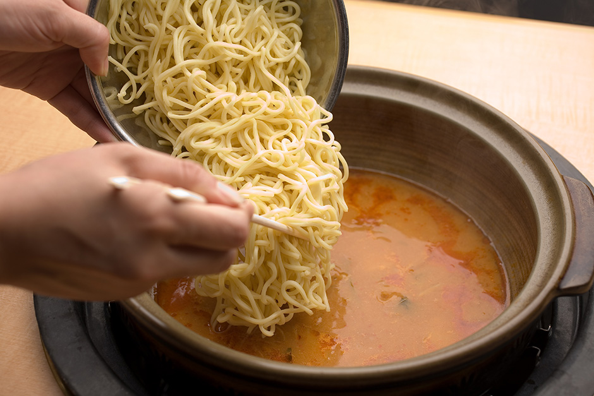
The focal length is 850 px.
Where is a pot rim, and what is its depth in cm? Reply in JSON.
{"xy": [431, 359], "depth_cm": 55.3}
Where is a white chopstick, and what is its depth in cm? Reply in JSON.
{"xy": [201, 199], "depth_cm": 49.3}
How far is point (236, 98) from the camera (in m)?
0.695
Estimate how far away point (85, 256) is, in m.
0.480
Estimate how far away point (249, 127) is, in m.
0.701
